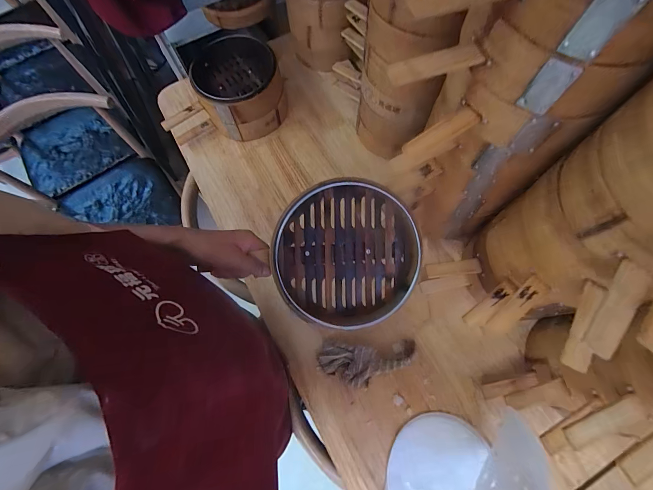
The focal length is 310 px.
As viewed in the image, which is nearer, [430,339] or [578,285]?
[578,285]

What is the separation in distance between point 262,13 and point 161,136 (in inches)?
30.51

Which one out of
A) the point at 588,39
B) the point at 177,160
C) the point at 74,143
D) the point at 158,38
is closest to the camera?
the point at 588,39

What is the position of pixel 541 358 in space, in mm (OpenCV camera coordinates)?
(369, 196, 525)

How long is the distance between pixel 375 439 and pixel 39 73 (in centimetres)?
176.1

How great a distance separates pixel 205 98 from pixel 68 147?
851mm

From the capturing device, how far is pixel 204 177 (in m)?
0.722

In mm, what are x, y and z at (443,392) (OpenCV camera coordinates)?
(211, 264, 549)

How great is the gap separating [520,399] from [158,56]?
2.032 metres

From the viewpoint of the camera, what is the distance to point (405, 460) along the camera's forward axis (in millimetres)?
526

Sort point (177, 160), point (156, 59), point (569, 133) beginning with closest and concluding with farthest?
point (569, 133)
point (177, 160)
point (156, 59)

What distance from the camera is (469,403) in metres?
0.537

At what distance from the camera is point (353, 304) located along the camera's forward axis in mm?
431

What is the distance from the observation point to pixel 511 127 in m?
0.349

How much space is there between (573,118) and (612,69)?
0.187 ft

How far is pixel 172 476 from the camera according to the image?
0.149 m

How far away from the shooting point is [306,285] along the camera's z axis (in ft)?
1.394

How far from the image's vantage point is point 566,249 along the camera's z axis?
0.353 m

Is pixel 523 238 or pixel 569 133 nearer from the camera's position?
pixel 569 133

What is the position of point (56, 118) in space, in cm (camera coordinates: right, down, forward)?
(-100.5, -47.3, 113.5)

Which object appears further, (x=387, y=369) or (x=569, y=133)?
(x=387, y=369)

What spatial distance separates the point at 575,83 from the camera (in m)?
0.282

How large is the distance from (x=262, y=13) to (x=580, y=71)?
0.777 m
